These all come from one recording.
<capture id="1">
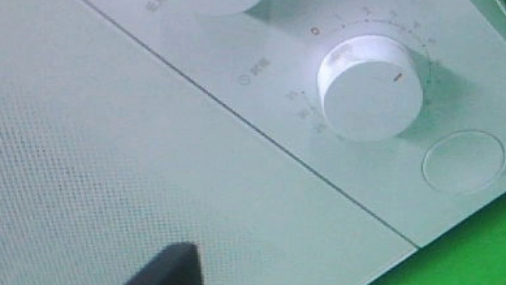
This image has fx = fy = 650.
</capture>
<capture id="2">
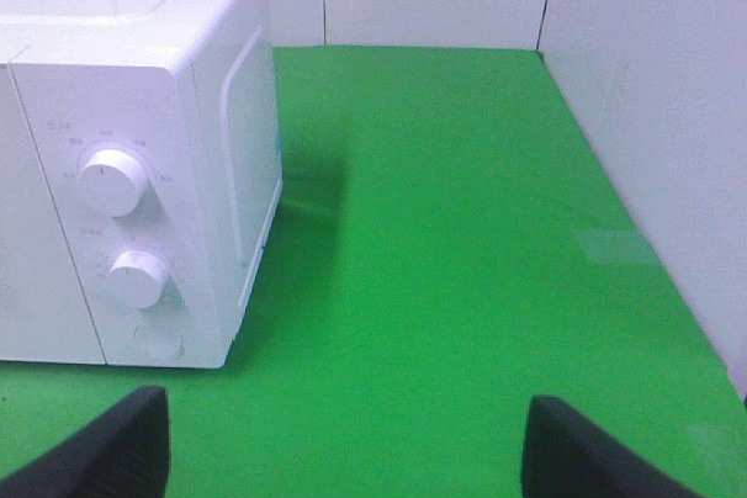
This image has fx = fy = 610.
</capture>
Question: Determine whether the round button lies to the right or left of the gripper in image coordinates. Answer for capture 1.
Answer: Right.

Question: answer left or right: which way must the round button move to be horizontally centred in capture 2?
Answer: Right.

